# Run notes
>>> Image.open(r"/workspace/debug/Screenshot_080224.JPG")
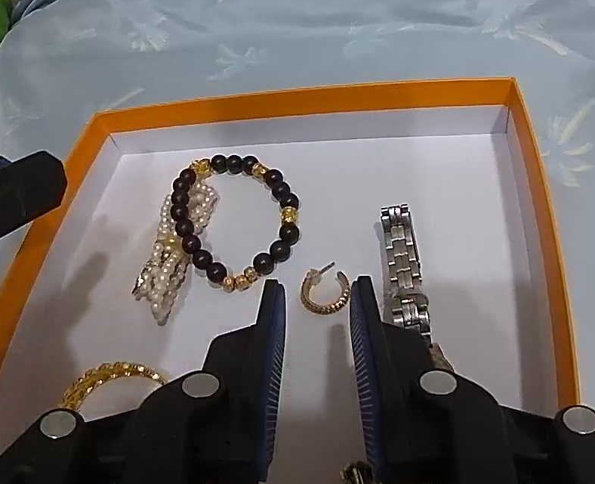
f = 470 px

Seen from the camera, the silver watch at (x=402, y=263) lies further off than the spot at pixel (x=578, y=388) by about 6.0 centimetres.
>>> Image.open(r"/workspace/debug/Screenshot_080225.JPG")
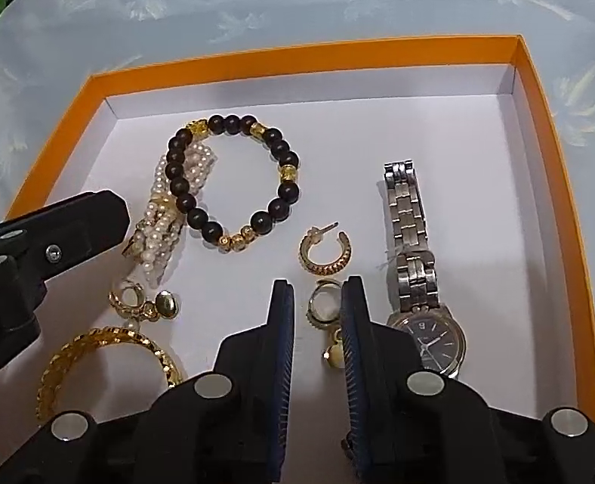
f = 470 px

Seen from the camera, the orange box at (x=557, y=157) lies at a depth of 12.6 centimetres.
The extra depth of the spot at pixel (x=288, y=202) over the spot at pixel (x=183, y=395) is 9.7 centimetres.
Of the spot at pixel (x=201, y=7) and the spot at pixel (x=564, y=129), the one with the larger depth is the spot at pixel (x=201, y=7).
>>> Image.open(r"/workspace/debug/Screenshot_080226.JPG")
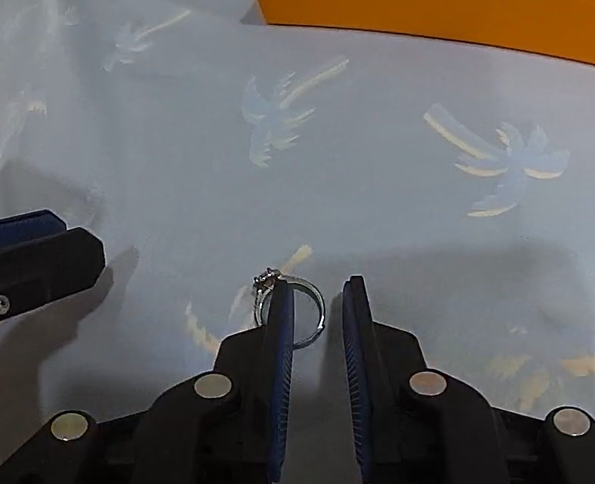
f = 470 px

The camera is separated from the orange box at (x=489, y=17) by 15.0 centimetres.
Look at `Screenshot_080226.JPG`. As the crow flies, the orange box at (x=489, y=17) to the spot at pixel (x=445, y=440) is 15.0 centimetres.
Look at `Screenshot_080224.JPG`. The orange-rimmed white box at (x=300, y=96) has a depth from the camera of 19.5 centimetres.
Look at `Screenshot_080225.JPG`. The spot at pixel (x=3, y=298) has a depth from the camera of 9.0 centimetres.
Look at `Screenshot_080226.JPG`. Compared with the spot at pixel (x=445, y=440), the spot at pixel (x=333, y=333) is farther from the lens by 6.1 centimetres.
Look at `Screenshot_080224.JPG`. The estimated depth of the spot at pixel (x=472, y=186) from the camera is 18.1 centimetres.
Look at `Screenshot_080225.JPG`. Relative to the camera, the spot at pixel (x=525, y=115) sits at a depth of 15.9 centimetres.
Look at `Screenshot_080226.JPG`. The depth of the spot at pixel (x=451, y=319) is 12.2 centimetres.
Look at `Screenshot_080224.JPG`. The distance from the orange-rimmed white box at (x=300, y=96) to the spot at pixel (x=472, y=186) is 8.3 centimetres.
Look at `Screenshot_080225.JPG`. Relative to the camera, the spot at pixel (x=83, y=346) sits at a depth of 16.0 centimetres.
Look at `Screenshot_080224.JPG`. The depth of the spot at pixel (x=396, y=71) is 23.4 centimetres.
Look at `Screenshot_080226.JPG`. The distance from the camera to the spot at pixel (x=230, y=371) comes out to 9.0 centimetres.
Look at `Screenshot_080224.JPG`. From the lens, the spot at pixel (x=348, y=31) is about 26.7 centimetres away.
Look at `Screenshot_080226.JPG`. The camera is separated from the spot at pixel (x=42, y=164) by 19.1 centimetres.
